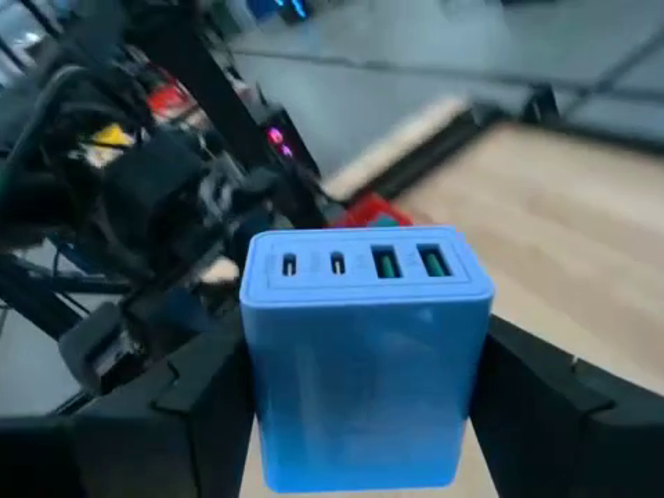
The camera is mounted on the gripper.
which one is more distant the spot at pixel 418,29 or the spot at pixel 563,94 spot at pixel 418,29
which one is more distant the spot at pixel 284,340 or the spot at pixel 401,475 spot at pixel 401,475
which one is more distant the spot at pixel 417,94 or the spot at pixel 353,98 spot at pixel 353,98
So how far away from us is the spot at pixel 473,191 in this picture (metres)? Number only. 0.66
